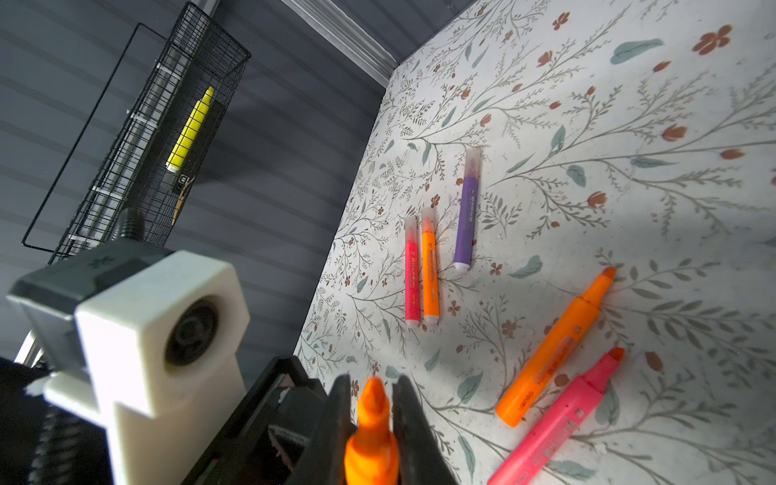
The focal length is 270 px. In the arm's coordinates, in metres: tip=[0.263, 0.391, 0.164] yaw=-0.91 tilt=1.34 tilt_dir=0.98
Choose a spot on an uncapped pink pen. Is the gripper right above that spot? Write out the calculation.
Uncapped pink pen: pixel (558, 419)
Spot straight below the gripper: (377, 393)
Error right in the image ≈ -0.001 m
Error up in the image ≈ 0.006 m, ignoring height (the point only appears below the landing spot because of the viewpoint)
Image right, in the arm's axes = (cos(yaw), sin(yaw)) = (cos(-0.91), sin(-0.91)) = (0.614, -0.790)
Image up, in the arm's axes = (-sin(yaw), cos(yaw)) = (0.790, 0.614)
Move = error right · image right + error up · image up = -0.001 · (0.614, -0.790) + 0.006 · (0.790, 0.614) = (0.004, 0.004) m
Target = tip + move = (0.263, 0.391) + (0.004, 0.004) = (0.267, 0.395) m
Distance to move = √(0.004² + 0.004²) = 0.006 m
Lined up (within 0.02 m)? 0.006 < 0.02, so yes
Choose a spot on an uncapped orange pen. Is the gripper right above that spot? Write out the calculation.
Uncapped orange pen: pixel (554, 348)
Spot straight below the gripper: (377, 393)
Error right in the image ≈ 0.012 m
Error up in the image ≈ 0.041 m
Image right, in the arm's axes = (cos(yaw), sin(yaw)) = (cos(-0.91), sin(-0.91)) = (0.614, -0.790)
Image up, in the arm's axes = (-sin(yaw), cos(yaw)) = (0.790, 0.614)
Move = error right · image right + error up · image up = 0.012 · (0.614, -0.790) + 0.041 · (0.790, 0.614) = (0.040, 0.016) m
Target = tip + move = (0.263, 0.391) + (0.040, 0.016) = (0.303, 0.407) m
Distance to move = √(0.040² + 0.016²) = 0.043 m
Lined up (within 0.02 m)? 0.043 ≥ 0.02, so no
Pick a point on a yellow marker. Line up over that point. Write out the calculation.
Yellow marker: pixel (191, 130)
Spot straight below the gripper: (377, 393)
Error right in the image ≈ -0.223 m
Error up in the image ≈ 0.320 m
Image right, in the arm's axes = (cos(yaw), sin(yaw)) = (cos(-0.91), sin(-0.91)) = (0.614, -0.790)
Image up, in the arm's axes = (-sin(yaw), cos(yaw)) = (0.790, 0.614)
Move = error right · image right + error up · image up = -0.223 · (0.614, -0.790) + 0.320 · (0.790, 0.614) = (0.116, 0.373) m
Target = tip + move = (0.263, 0.391) + (0.116, 0.373) = (0.379, 0.764) m
Distance to move = √(0.116² + 0.373²) = 0.391 m
Lined up already (within 0.02 m)? 0.391 ≥ 0.02, so no
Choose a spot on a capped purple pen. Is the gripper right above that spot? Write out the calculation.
Capped purple pen: pixel (466, 214)
Spot straight below the gripper: (377, 393)
Error right in the image ≈ -0.018 m, ignoring height (the point only appears right of the landing spot because of the viewpoint)
Error up in the image ≈ 0.175 m
Image right, in the arm's axes = (cos(yaw), sin(yaw)) = (cos(-0.91), sin(-0.91)) = (0.614, -0.790)
Image up, in the arm's axes = (-sin(yaw), cos(yaw)) = (0.790, 0.614)
Move = error right · image right + error up · image up = -0.018 · (0.614, -0.790) + 0.175 · (0.790, 0.614) = (0.127, 0.122) m
Target = tip + move = (0.263, 0.391) + (0.127, 0.122) = (0.390, 0.513) m
Distance to move = √(0.127² + 0.122²) = 0.176 m
Lined up (within 0.02 m)? 0.176 ≥ 0.02, so no
